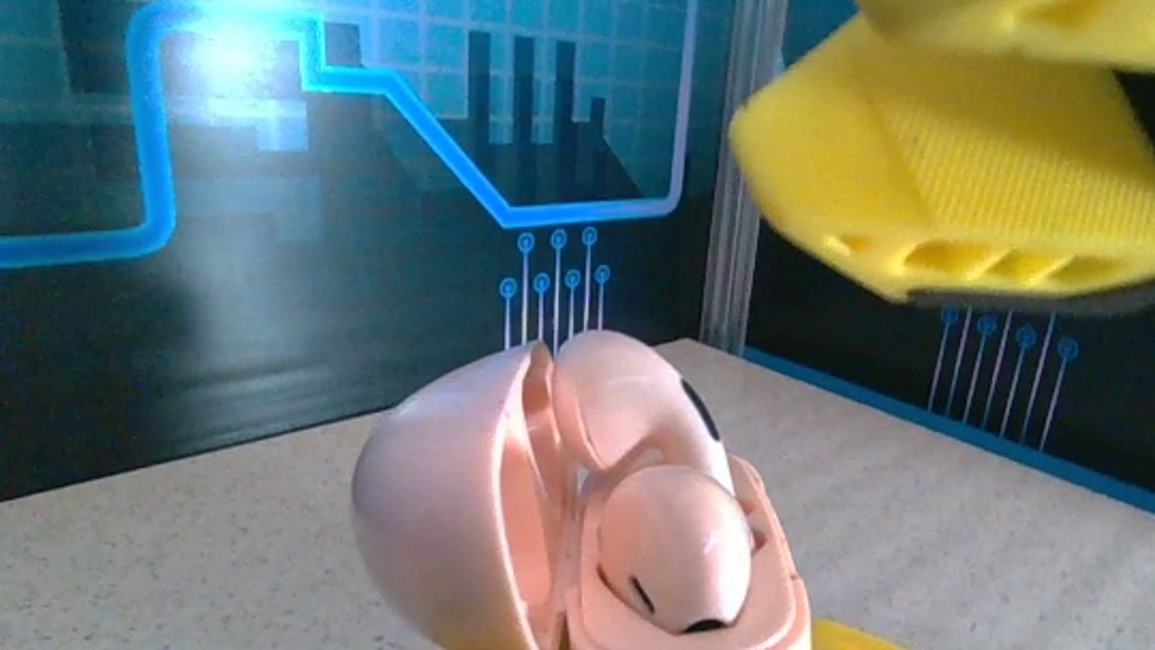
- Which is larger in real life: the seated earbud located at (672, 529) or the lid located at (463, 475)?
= lid
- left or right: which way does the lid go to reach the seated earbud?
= right
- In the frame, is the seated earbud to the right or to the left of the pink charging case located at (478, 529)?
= right
